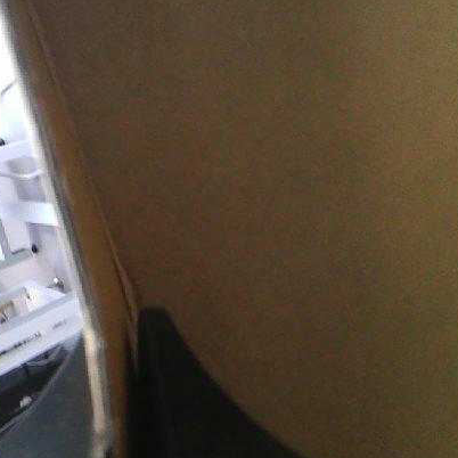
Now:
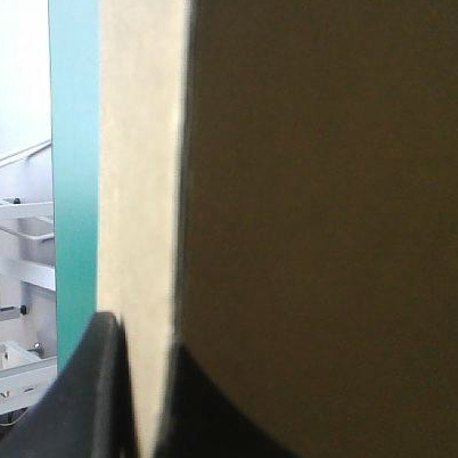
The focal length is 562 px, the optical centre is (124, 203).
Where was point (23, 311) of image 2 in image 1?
[34, 250]
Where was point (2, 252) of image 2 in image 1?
[0, 197]
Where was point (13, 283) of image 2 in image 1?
[17, 225]
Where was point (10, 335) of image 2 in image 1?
[28, 275]
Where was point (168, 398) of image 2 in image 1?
on the gripper
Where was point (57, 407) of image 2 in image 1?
on the gripper
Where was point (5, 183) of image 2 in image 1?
out of view
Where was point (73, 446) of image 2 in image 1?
on the gripper
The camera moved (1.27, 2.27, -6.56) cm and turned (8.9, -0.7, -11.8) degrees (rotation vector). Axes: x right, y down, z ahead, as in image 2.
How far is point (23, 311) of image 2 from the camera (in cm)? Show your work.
In image 1: (34, 250)
Lens distortion: small
Without the rotation = (34, 250) rotated by (-8.9, 0.7, 11.8) degrees = (22, 320)
Shift in y = 320 - 311 = 9 px, too small to triangulate
Estimated depth ≈ 280.3 cm
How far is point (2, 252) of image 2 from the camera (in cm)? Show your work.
In image 1: (0, 197)
Lens distortion: small
Without the rotation = (0, 197) rotated by (-8.9, 0.7, 11.8) degrees = (1, 259)
Shift in y = 259 - 252 = 7 px, too small to triangulate
Estimated depth ≈ 304.7 cm
